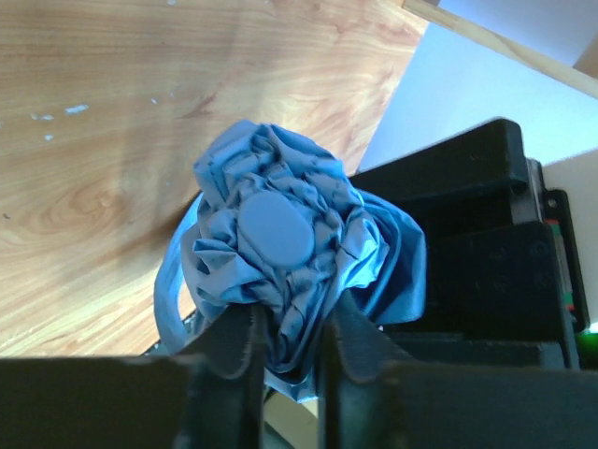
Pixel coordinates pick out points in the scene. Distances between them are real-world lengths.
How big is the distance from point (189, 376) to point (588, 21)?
71.4 cm

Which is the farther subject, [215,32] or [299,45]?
[299,45]

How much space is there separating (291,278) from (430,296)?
7.6 centimetres

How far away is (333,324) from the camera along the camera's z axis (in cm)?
9.3

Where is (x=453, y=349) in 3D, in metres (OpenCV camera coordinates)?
(0.050, 0.041, 0.131)

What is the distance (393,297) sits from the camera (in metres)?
0.133

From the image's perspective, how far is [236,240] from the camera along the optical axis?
11.4cm

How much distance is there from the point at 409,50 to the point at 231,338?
591 mm

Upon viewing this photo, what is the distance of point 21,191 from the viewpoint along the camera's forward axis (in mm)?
138

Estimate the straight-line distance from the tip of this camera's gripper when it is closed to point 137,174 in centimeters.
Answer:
9.4

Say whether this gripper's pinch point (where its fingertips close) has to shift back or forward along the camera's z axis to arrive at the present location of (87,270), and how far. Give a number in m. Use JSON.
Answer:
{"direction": "forward", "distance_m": 0.045}

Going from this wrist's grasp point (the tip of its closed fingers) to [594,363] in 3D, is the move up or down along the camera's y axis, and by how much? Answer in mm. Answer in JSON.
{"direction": "down", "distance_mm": 53}

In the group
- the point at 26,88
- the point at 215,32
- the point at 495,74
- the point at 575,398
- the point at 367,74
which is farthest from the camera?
the point at 495,74

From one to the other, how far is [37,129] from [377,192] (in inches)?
4.70

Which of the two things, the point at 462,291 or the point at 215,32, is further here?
the point at 215,32

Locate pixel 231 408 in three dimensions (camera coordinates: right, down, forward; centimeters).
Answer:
(-0.8, 2.2, 4.8)

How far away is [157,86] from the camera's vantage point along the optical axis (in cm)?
17.0

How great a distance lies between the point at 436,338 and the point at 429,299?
0.077 feet

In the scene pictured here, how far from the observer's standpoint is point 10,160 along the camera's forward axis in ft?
0.421

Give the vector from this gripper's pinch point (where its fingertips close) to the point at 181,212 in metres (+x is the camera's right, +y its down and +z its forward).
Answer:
(-0.071, -0.026, 0.097)

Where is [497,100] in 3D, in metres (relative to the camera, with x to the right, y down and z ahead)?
(0.313, -0.195, 0.633)

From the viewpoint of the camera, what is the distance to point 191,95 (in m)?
0.193

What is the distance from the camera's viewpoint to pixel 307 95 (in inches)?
12.82

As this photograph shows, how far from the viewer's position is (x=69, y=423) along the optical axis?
0.099 feet

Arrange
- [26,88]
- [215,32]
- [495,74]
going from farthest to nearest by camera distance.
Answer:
[495,74] > [215,32] > [26,88]

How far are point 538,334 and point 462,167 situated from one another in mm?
60

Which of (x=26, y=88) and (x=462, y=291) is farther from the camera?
(x=462, y=291)
